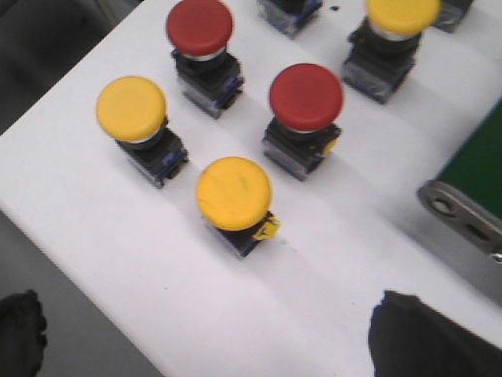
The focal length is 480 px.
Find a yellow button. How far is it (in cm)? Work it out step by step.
Pixel: (131, 105)
Opposite edges: (96, 108), (165, 108)
Span in the image = 165 − 96 = 69 px
Real span ≈ 3.8 cm
Distance from the camera = focal length × real span ÷ span in the image = 480 × 3.8 ÷ 69 = 26.4 cm
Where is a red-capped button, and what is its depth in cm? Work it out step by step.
Pixel: (305, 93)
Opposite edges: (269, 96), (343, 96)
Span in the image = 343 − 269 = 74 px
Real span ≈ 3.9 cm
Distance from the camera = focal length × real span ÷ span in the image = 480 × 3.9 ÷ 74 = 25.3 cm
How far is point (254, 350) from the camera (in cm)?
28.4
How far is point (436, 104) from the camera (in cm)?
31.9
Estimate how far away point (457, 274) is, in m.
0.288
